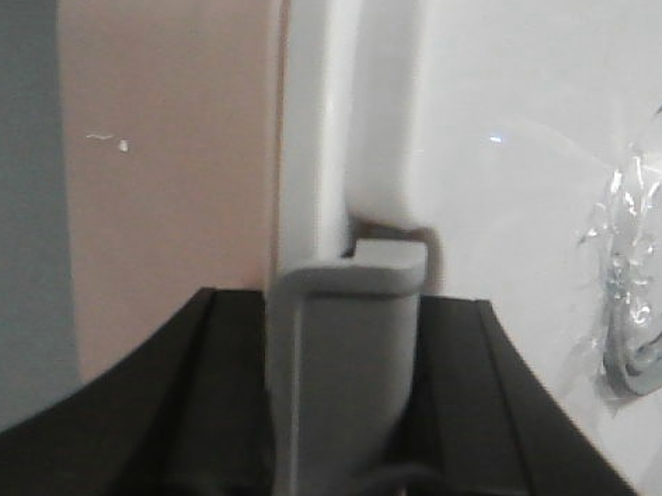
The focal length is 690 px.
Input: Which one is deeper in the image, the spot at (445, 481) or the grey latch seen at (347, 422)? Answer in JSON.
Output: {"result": "grey latch seen at (347, 422)"}
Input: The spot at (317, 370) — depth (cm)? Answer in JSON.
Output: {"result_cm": 9.7}
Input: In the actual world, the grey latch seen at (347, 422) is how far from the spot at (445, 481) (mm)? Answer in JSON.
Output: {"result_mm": 25}
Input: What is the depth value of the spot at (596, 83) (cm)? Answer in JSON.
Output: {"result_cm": 14.1}
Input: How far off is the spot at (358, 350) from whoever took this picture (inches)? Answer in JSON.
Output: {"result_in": 3.8}
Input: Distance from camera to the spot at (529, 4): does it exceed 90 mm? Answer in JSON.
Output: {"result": true}
